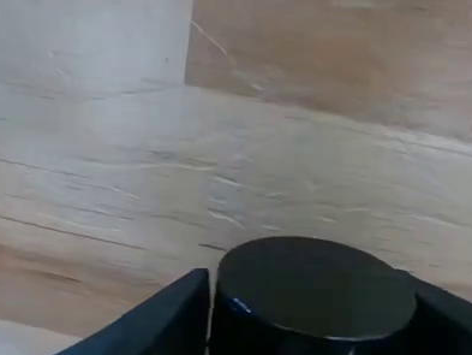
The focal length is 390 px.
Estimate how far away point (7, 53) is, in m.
0.102
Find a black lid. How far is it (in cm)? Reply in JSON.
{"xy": [316, 305], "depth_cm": 7.7}
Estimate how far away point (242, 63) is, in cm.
9.7
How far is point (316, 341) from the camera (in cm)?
6.9
